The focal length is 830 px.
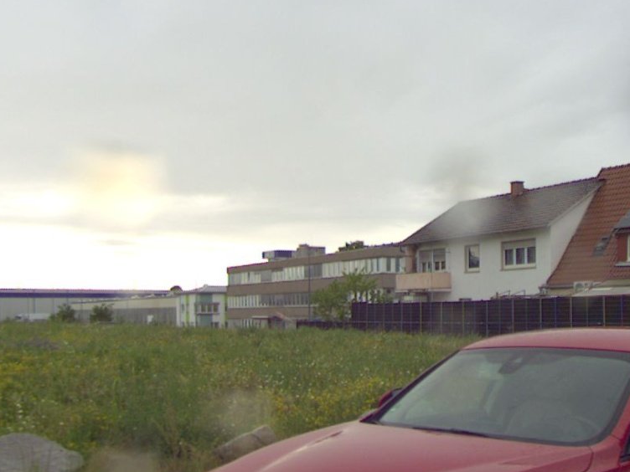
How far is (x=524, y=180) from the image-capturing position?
1891 inches

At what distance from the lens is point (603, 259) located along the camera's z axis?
3824cm

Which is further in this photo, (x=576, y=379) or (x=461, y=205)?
(x=461, y=205)

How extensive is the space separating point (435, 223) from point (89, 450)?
44702mm

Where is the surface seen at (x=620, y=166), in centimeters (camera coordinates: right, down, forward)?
(1527, -330, 4202)

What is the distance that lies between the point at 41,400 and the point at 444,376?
567 centimetres

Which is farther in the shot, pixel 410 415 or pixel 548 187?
pixel 548 187

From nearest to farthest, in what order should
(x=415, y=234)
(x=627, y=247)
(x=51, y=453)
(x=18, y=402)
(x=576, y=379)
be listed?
(x=576, y=379) → (x=51, y=453) → (x=18, y=402) → (x=627, y=247) → (x=415, y=234)

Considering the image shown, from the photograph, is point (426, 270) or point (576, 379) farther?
point (426, 270)

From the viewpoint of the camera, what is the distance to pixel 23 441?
6686 mm

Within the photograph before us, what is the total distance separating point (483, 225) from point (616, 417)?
40.0 meters

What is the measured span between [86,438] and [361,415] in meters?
3.99

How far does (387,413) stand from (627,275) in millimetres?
33812

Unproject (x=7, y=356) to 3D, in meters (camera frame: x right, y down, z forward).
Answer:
(-6.07, 2.29, 16.31)

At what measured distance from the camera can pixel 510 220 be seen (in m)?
43.4

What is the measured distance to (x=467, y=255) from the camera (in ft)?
151

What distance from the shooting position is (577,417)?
4766 millimetres

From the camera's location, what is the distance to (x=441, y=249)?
47988mm

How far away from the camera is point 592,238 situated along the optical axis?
3996 centimetres

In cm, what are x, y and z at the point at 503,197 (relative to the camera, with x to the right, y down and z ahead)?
(1101, -212, 4868)

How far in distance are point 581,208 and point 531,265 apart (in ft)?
11.8

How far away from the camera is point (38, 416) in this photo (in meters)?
8.67

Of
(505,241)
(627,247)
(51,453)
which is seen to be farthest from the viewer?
(505,241)
